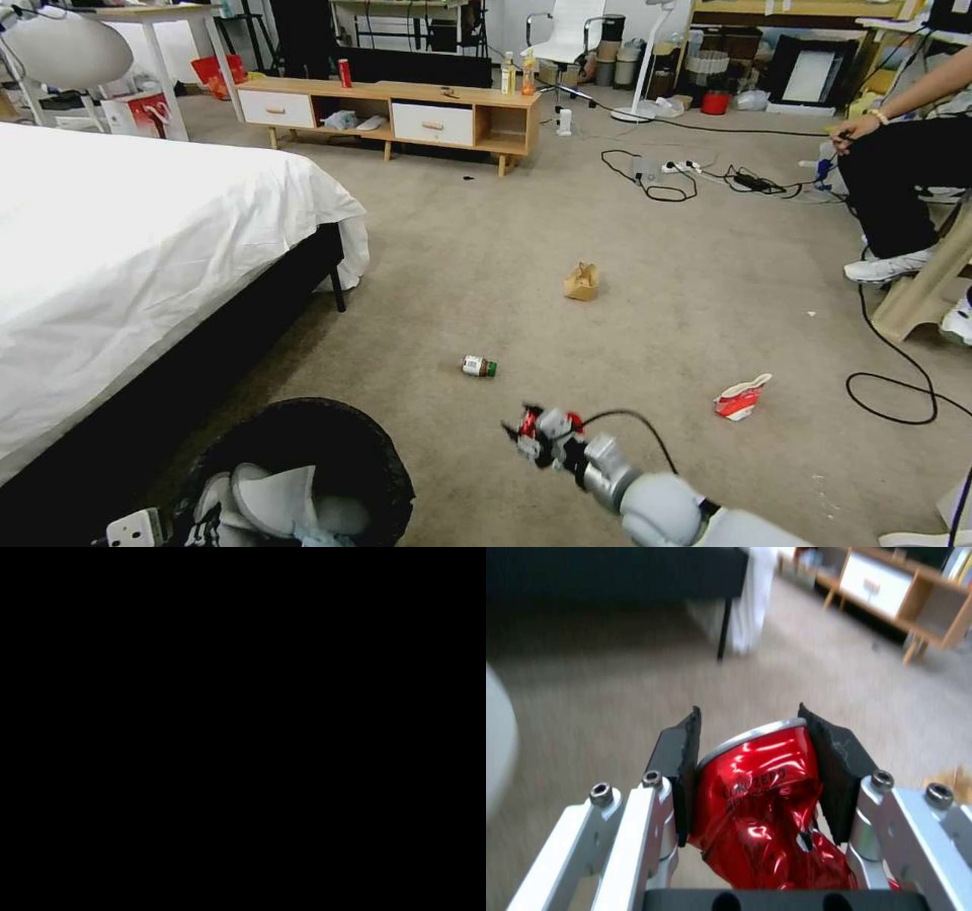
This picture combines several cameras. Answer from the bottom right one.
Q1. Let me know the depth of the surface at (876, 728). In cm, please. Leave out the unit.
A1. 95.0

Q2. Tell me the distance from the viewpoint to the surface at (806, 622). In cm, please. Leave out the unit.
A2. 167.0

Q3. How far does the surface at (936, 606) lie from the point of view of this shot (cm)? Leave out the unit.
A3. 157.0

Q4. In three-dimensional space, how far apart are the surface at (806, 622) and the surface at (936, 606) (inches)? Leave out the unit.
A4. 31.3

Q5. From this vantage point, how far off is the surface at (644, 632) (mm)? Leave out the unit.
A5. 1007

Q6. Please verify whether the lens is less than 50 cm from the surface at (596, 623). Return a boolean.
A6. false

